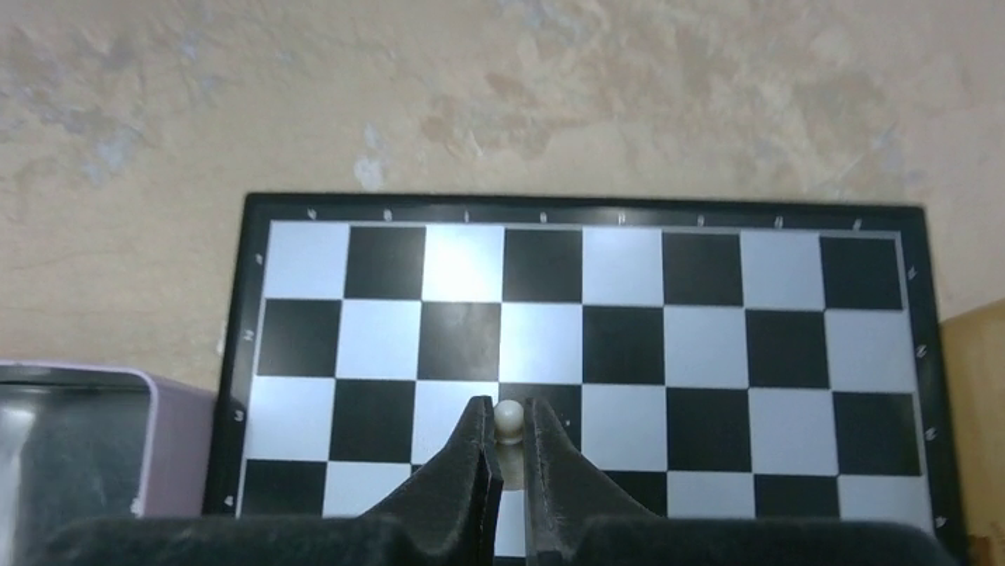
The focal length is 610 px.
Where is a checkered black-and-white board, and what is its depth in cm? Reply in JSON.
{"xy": [717, 329], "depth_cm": 23.5}
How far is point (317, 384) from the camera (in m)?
0.233
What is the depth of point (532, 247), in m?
0.243
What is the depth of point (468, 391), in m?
0.231
